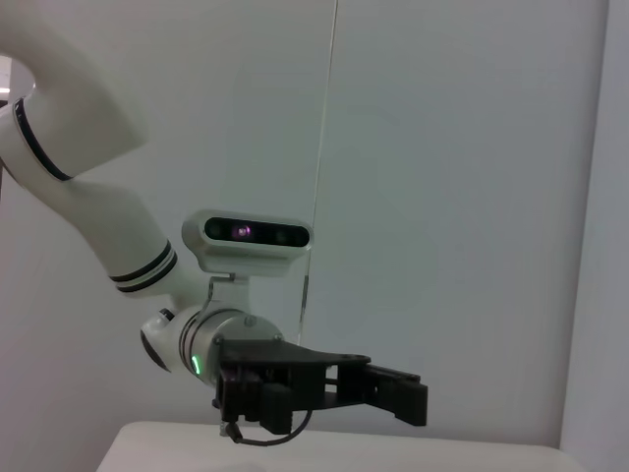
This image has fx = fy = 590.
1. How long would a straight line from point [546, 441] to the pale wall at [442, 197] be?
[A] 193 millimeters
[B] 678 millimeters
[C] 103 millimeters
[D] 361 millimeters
[D]
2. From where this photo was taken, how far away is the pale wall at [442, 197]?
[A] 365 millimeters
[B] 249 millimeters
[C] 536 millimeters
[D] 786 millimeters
[D]
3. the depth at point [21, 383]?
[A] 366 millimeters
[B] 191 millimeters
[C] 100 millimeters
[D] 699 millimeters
[D]
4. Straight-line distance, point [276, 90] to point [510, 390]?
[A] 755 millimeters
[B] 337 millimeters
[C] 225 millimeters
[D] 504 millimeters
[D]
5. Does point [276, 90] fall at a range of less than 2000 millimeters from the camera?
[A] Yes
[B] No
[A]
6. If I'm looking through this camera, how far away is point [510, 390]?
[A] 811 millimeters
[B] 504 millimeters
[A]
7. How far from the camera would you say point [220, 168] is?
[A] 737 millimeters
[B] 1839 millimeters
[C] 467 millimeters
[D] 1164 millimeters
[A]
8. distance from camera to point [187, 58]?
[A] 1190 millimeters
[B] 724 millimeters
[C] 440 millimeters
[B]
